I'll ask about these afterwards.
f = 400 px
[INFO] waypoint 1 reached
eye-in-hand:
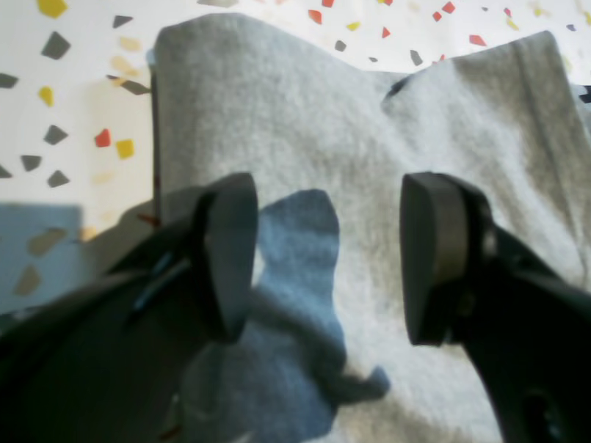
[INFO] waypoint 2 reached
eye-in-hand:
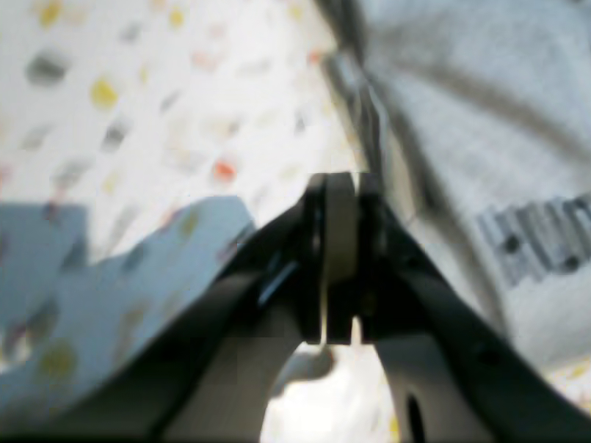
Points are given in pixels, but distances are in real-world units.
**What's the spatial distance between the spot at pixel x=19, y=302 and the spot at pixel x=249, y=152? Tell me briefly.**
Just about 104 millimeters.

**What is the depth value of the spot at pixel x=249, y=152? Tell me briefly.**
186 millimeters.

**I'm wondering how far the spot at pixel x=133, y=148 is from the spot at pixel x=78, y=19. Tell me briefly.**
roughly 66 millimeters

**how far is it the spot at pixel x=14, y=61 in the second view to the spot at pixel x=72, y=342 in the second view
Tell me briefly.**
117 millimeters

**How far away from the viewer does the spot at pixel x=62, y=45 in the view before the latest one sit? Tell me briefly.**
Approximately 176 millimeters.

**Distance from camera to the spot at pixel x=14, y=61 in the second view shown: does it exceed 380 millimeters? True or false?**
False

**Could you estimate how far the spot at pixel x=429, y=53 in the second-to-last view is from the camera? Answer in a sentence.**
The camera is 228 millimeters from the spot at pixel x=429, y=53 in the second-to-last view.

